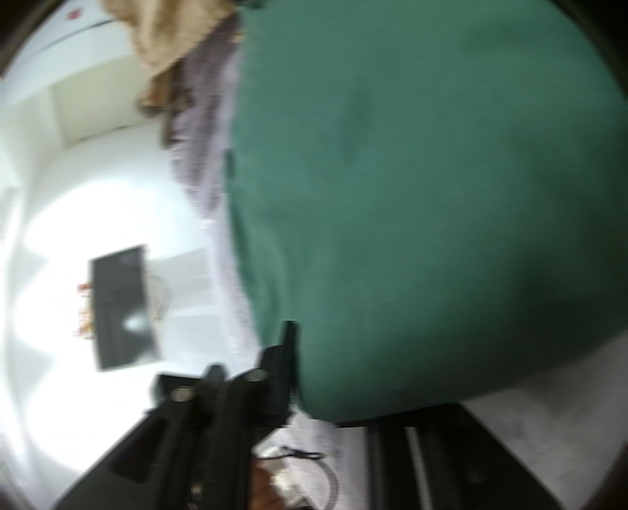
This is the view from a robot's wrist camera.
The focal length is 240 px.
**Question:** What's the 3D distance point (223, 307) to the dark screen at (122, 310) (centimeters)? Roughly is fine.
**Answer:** About 106 cm.

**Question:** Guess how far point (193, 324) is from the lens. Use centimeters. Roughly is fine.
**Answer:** Maybe 127 cm.

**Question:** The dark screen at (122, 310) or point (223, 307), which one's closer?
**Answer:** Going with point (223, 307).

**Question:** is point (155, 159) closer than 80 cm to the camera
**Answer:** No.

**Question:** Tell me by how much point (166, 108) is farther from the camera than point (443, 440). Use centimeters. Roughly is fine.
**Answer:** Point (166, 108) sits 33 cm further back.

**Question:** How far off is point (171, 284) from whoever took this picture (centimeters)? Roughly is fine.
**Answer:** Approximately 132 cm.

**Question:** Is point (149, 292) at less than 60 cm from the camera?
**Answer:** No.

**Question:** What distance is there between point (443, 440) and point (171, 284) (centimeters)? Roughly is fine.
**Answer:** That's roughly 156 cm.

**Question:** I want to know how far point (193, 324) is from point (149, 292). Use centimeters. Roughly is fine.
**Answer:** They're about 34 cm apart.

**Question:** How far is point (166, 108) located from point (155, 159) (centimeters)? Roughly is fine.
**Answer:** Around 184 cm, point to point.

